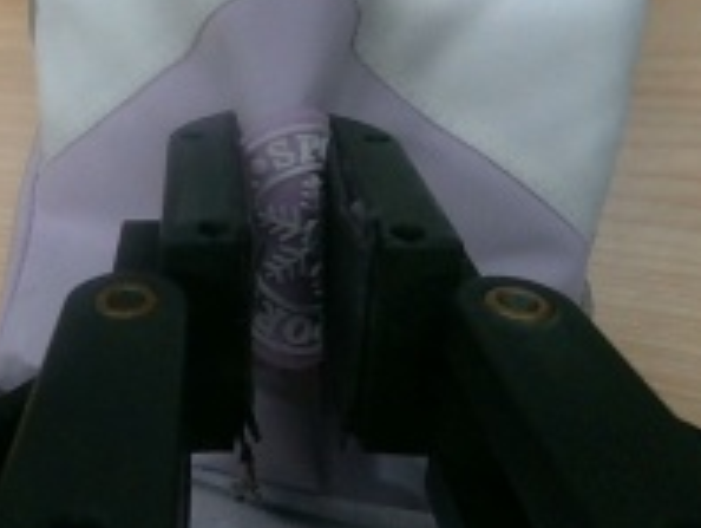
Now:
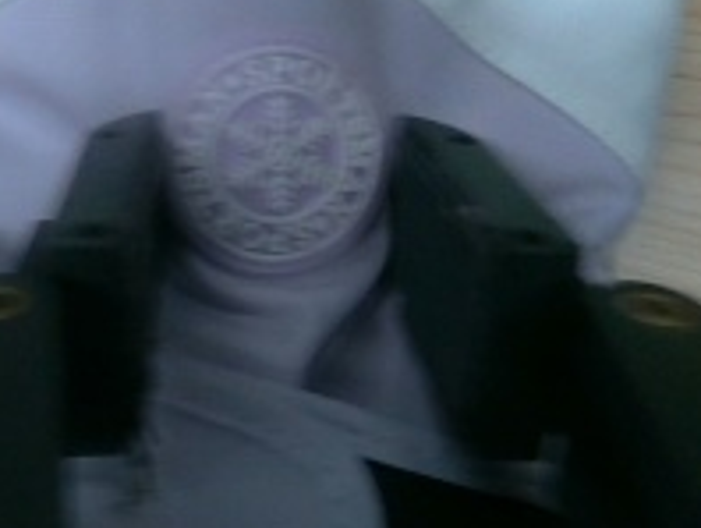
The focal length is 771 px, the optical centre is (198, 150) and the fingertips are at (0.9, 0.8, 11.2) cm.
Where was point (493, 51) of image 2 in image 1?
[444, 116]
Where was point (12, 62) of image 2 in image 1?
[94, 182]
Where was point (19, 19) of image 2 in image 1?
[103, 140]
